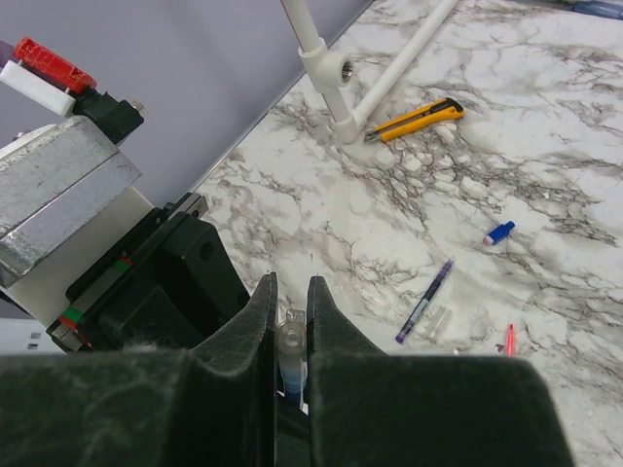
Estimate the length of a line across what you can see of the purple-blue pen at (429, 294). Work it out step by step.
Physical size ≈ 11.9 cm
Edge pixels: (398, 342), (452, 260)
Size in the image = √((452 - 398)² + (342 - 260)²) = 98 px
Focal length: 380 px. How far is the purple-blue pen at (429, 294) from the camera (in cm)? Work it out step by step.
Depth = focal length · physical size / size in the image = 380 · 11.9 / 98 = 46.1 cm
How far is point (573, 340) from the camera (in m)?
0.386
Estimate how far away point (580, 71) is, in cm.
52.0
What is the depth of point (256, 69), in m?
0.687
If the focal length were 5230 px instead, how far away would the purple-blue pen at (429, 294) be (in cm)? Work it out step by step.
Depth = focal length · physical size / size in the image = 5230 · 11.9 / 98 = 635.1 cm
